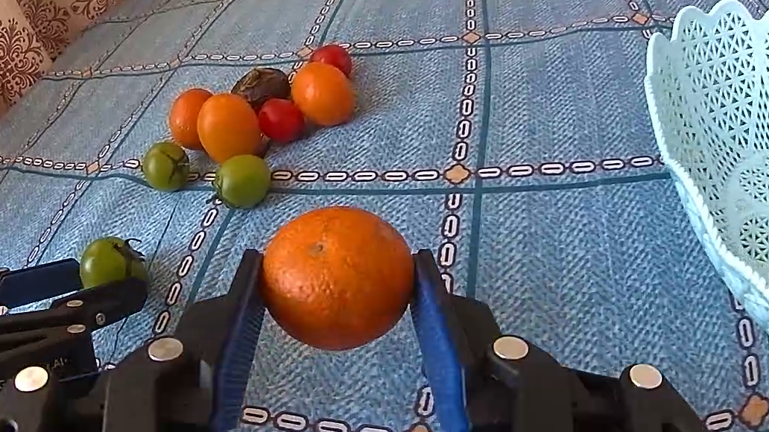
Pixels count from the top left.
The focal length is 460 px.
**Across the image, toward the large orange at (337, 273), which way does the large green tomato at (109, 260) need to go? Left or right?
1: right
2: left**
1

**Quick check: is the large orange at (337, 273) less than 0.02 m wide?
1: Yes
2: No**
2

**For the large green tomato at (109, 260) to reach the large orange at (337, 273), which depth direction relative to the camera is needed: farther or closer?
1: closer
2: farther**
1

